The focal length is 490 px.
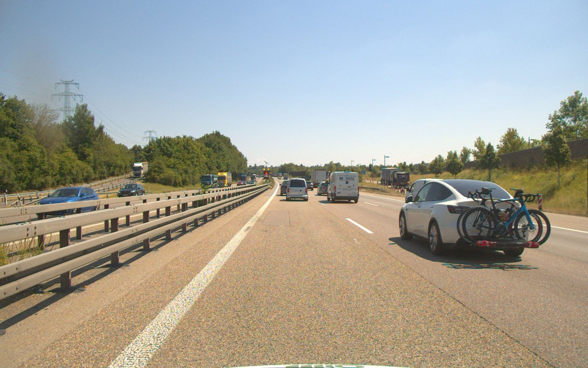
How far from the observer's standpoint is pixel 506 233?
9.14 meters

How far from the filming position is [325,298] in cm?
663

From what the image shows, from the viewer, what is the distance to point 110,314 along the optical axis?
574 centimetres

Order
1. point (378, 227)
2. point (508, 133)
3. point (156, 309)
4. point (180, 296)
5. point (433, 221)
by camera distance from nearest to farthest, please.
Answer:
point (156, 309) < point (180, 296) < point (433, 221) < point (378, 227) < point (508, 133)

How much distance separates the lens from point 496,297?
676 centimetres

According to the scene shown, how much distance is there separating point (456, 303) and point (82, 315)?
459 centimetres

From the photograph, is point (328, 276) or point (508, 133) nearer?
point (328, 276)

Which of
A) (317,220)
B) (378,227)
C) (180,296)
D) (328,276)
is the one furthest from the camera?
(317,220)

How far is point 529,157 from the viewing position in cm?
5808

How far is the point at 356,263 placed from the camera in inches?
375

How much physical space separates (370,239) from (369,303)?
7286 mm

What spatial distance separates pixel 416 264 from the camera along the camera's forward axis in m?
9.42

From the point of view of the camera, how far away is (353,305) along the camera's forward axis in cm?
628

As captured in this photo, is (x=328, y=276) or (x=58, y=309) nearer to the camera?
(x=58, y=309)

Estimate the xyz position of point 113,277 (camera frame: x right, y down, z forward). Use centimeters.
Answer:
(-299, 149, 799)

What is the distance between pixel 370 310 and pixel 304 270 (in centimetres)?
277

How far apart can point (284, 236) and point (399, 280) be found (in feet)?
22.2

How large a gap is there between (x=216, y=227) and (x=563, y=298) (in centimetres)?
1195

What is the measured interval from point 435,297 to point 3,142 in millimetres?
78590

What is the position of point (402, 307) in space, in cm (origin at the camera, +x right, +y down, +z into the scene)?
(130, 151, 620)

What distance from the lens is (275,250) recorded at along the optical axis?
1120cm

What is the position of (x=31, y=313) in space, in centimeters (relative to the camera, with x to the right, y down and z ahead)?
(-314, 149, 581)

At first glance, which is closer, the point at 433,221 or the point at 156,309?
the point at 156,309
